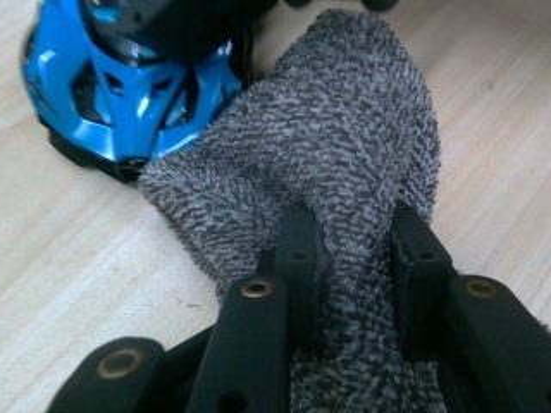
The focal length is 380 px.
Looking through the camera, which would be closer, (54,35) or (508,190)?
(54,35)

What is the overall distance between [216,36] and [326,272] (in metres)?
0.075

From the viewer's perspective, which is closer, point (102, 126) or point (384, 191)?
point (384, 191)

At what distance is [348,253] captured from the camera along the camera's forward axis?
80 millimetres

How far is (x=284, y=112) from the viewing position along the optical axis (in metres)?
0.091

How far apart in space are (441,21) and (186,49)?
12.1cm

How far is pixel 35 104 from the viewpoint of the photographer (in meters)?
0.122

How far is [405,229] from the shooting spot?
81mm

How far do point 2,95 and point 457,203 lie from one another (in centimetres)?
17.4

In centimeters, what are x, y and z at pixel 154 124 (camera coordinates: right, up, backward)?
(-3.8, 2.6, -12.1)

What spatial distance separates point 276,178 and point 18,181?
0.099 meters

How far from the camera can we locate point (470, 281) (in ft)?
0.222

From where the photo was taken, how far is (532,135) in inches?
5.96

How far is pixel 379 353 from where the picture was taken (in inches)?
2.94

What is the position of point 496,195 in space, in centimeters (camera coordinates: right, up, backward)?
(9.0, 0.5, -14.4)

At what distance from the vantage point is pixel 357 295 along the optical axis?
0.077 m

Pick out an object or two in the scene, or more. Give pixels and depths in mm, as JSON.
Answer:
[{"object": "grey speckled terry cloth", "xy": [333, 162], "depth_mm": 86}]

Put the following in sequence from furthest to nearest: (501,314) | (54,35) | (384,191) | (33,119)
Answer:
(33,119) > (54,35) > (384,191) > (501,314)
